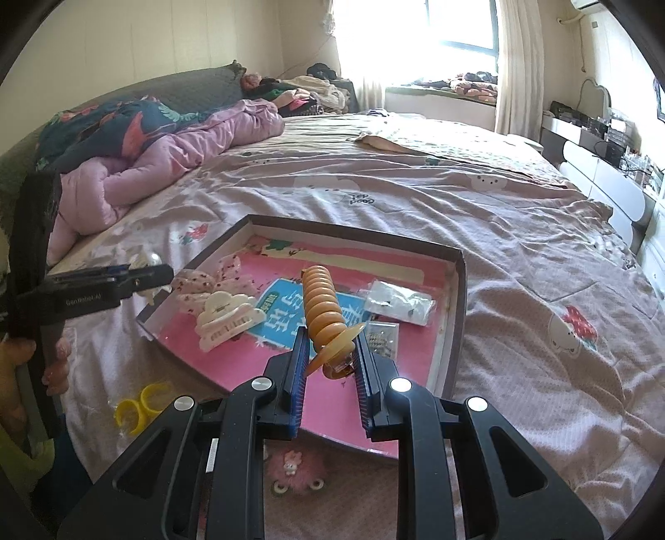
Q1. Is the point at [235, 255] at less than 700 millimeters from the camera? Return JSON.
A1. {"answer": true}

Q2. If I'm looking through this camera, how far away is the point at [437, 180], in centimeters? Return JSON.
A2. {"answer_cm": 48.9}

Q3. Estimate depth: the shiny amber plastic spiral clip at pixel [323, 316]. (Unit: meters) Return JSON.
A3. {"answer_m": 0.117}

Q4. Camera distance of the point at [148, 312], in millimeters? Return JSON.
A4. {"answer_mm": 234}

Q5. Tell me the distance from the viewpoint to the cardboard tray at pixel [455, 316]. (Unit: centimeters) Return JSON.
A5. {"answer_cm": 21.5}

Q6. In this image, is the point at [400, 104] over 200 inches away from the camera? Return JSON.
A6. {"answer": false}

